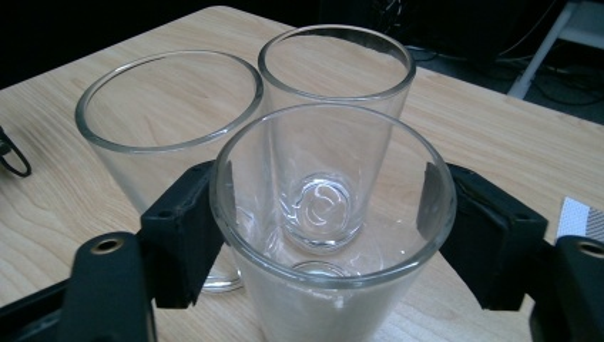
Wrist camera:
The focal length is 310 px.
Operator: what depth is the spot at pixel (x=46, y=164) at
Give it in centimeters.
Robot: Roughly 23.4 centimeters.
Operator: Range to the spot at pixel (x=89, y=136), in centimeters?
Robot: Roughly 9.4 centimeters.
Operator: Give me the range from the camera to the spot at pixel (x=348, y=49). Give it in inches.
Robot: Roughly 5.8 inches.
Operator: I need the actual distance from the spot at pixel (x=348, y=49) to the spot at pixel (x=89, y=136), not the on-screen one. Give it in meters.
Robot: Roughly 0.112 meters.
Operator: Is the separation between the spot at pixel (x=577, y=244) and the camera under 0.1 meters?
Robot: Yes.
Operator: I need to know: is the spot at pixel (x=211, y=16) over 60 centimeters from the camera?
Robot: No.
